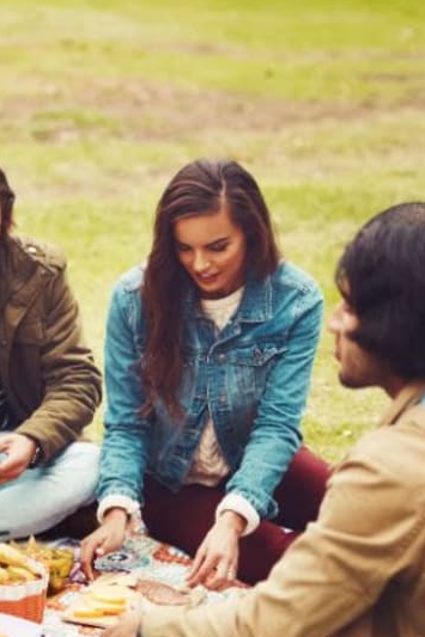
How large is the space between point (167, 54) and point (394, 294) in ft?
49.9

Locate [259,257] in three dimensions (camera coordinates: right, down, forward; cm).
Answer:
(15, -20, 574)

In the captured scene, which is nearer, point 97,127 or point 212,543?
point 212,543

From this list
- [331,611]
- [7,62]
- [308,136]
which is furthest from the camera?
[7,62]

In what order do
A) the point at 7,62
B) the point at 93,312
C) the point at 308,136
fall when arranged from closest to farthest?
the point at 93,312 < the point at 308,136 < the point at 7,62

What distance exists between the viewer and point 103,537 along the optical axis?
553 cm

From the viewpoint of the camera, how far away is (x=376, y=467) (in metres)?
3.70

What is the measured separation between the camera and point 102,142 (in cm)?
1443

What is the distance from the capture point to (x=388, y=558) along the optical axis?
12.1 feet

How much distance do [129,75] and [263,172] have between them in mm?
4424

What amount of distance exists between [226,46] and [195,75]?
73.2 inches

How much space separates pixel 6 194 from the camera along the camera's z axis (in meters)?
6.10

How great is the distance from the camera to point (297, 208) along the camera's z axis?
1217 centimetres

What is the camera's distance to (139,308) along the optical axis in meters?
5.86

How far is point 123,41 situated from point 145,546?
1401 cm

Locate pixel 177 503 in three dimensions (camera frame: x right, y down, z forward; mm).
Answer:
(-119, 636, 5992)

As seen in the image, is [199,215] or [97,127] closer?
[199,215]

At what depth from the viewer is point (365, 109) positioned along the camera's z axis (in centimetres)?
1602

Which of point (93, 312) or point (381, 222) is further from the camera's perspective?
point (93, 312)

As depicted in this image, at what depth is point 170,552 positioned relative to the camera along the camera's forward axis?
5.99 m

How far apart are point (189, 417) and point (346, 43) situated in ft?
46.6

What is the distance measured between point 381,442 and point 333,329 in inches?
13.2

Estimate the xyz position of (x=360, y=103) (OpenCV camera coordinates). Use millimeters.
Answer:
(1363, -1976, 16273)
